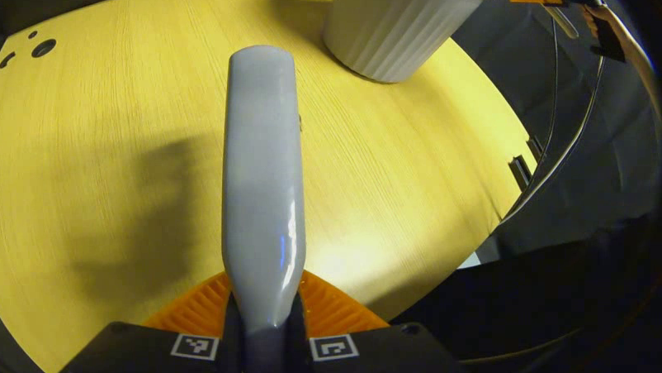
Input: The surface at (484, 114) — depth? Roughly is fine.
Output: 515 millimetres
Input: Distance of the surface at (219, 64) from the lens? Roughly is fine.
Output: 300 millimetres
Input: What depth would a depth sensor at the camera report for the table at (86, 162)? Roughly is fine.
Output: 199 millimetres
Input: How much more distant from the viewpoint is the surface at (398, 59) than the surface at (153, 187)? Roughly is fine.
Output: 110 millimetres
